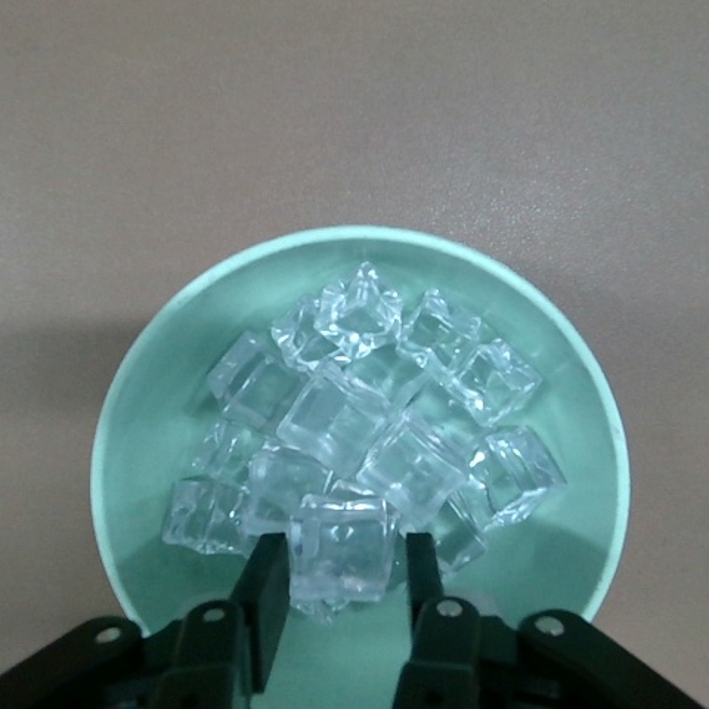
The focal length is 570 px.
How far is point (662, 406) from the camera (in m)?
0.19
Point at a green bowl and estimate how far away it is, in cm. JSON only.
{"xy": [554, 560], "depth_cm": 15.6}
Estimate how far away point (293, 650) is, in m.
0.17
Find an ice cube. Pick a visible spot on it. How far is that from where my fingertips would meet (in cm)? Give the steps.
Where the fingertips would meet: at (345, 565), depth ≈ 16.4 cm
Ice cube: at (495, 383), depth ≈ 16.1 cm
Forward = object depth - fingertip depth = 16.1 - 16.4 = -0.3 cm
Right of the fingertips ≈ 4.2 cm
Down from the fingertips ≈ -5.2 cm
Total distance = √(forward² + right² + down²) = √((-0.3)² + 4.2² + (-5.2)²) = 6.7 cm
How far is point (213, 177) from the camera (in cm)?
18.3
